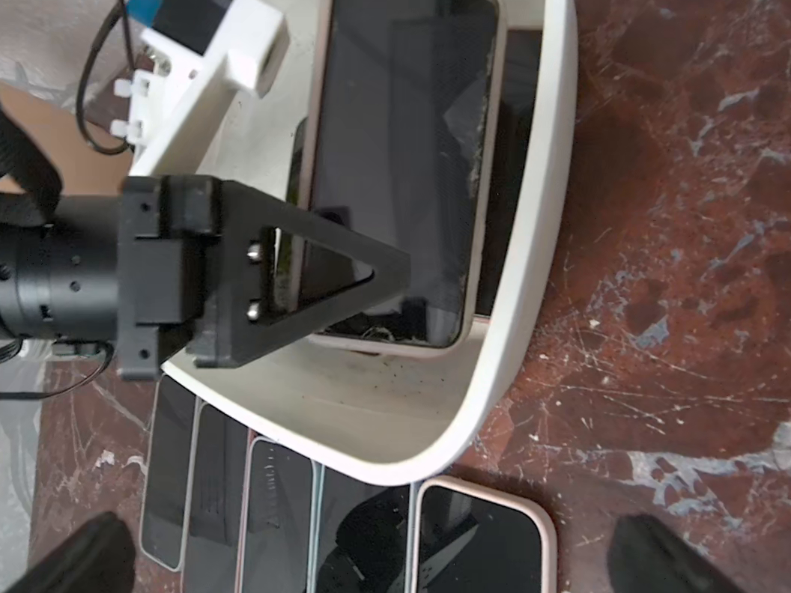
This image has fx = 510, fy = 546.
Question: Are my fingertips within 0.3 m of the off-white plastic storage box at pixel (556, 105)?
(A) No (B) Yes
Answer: (B) Yes

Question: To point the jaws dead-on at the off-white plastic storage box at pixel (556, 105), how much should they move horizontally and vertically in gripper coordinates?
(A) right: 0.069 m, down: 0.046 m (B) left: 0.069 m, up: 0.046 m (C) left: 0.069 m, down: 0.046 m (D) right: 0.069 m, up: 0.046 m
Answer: (D) right: 0.069 m, up: 0.046 m

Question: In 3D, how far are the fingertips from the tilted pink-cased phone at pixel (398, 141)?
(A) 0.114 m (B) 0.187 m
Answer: (B) 0.187 m

